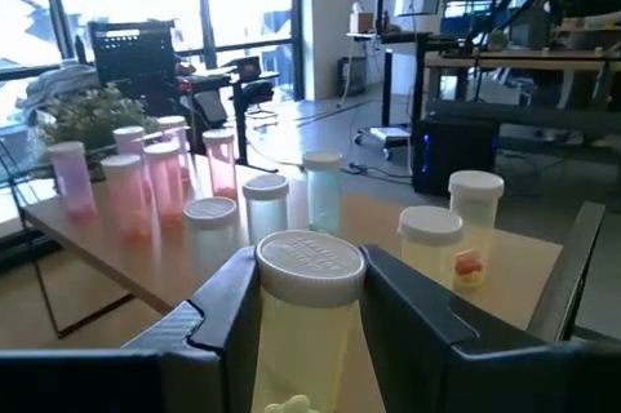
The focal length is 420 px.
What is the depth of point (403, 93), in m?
4.131
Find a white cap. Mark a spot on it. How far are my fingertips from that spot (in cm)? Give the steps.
Where the fingertips would meet: pixel (313, 262), depth ≈ 10.9 cm
White cap: pixel (429, 227), depth ≈ 17.7 cm
Ahead = object depth − fingertip depth = 17.7 − 10.9 = 6.8 cm
Right of the fingertips ≈ 5.6 cm
Down from the fingertips ≈ -0.3 cm
Total distance = √(ahead² + right² + down²) = √(6.8² + 5.6² + (-0.3)²) = 8.8 cm
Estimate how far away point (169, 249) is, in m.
0.296
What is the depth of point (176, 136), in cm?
38.4
